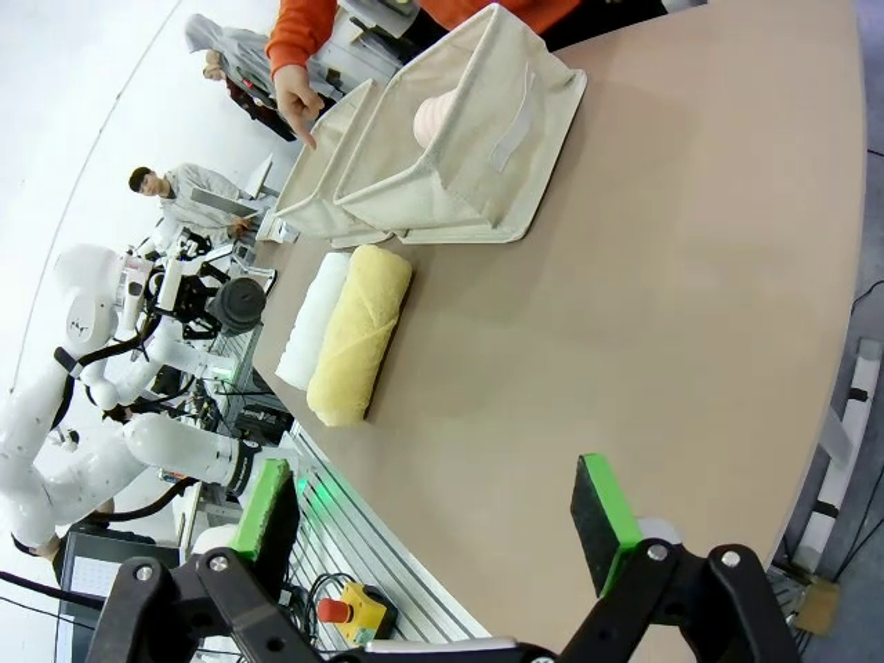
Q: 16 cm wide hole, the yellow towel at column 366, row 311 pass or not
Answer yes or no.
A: Yes.
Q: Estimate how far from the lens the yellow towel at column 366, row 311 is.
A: 59.2 cm.
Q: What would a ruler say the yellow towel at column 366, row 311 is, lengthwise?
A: 22.1 cm.
